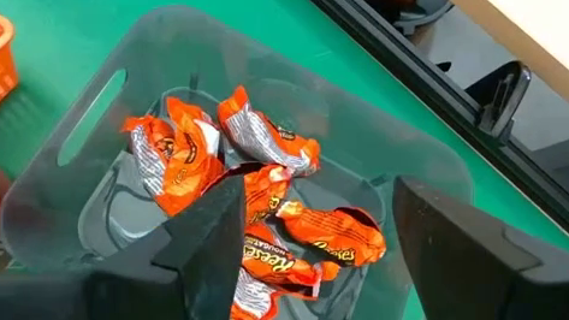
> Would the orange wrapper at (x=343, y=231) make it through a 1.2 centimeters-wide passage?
No.
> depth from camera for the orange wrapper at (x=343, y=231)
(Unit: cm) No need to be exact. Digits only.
24
